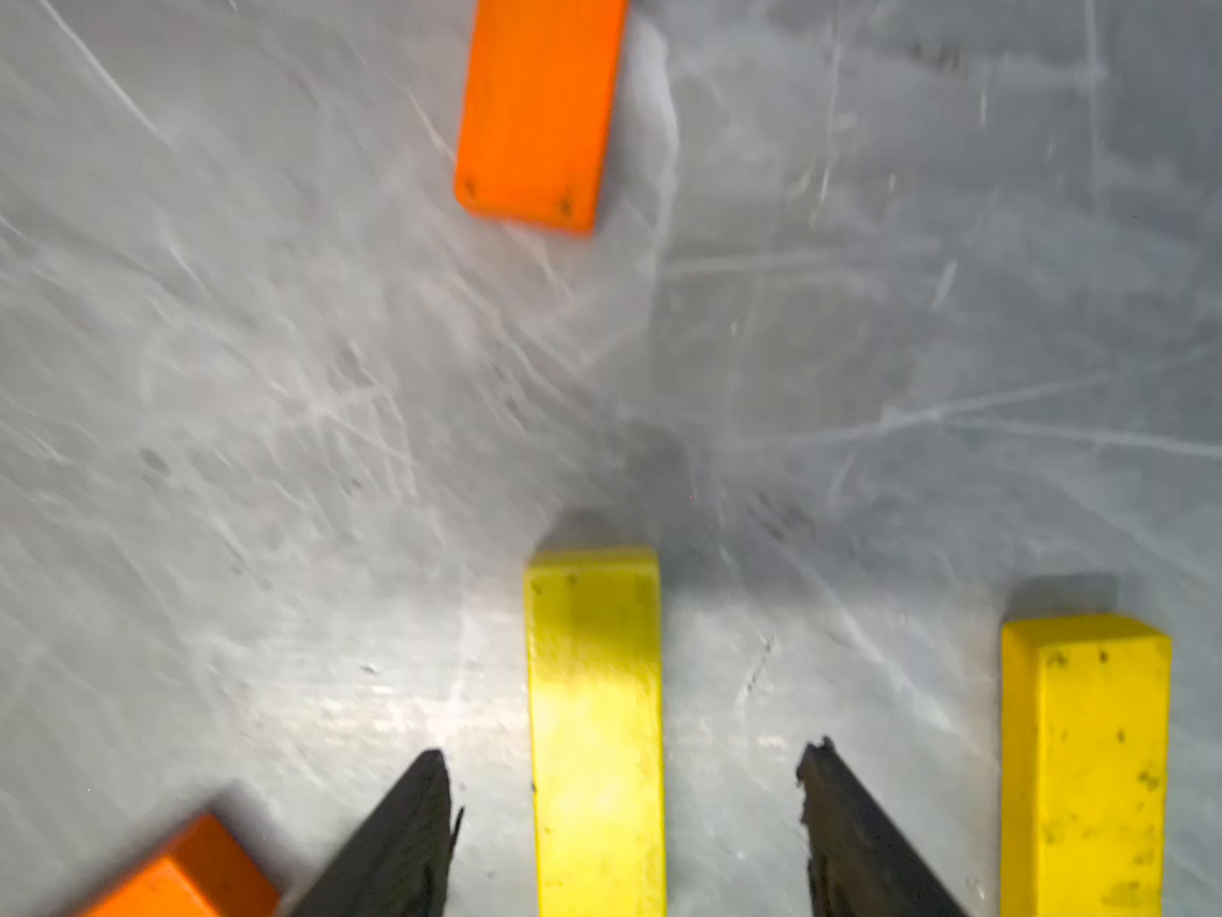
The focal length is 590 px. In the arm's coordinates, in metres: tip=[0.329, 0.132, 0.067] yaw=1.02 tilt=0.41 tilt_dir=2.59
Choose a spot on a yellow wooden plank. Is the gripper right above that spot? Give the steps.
Yellow wooden plank: pixel (596, 654)
Spot straight below the gripper: (633, 687)
Error right in the image ≈ -0.008 m
Error up in the image ≈ 0.007 m
Image right, in the arm's axes = (cos(yaw), sin(yaw)) = (cos(1.02), sin(1.02)) = (0.523, 0.852)
Image up, in the arm's axes = (-sin(yaw), cos(yaw)) = (-0.852, 0.523)
Move = error right * image right + error up * image up = -0.008 * (0.523, 0.852) + 0.007 * (-0.852, 0.523) = (-0.010, -0.003) m
New position = tip + move = (0.329, 0.132) + (-0.010, -0.003) = (0.319, 0.129) m
Distance to move = sqrt((-0.010)^2 + (-0.003)^2) = 0.010 m
Lined up (within 0.02 m)? 0.010 < 0.02, so yes
